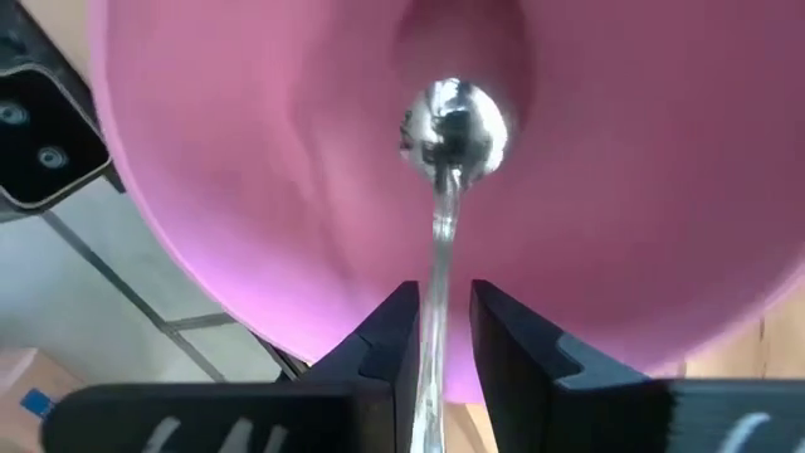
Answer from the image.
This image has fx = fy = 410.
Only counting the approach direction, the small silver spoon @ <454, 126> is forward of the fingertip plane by 1.1 in.
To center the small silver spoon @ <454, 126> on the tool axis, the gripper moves 0.1 in right and 1.6 in up.
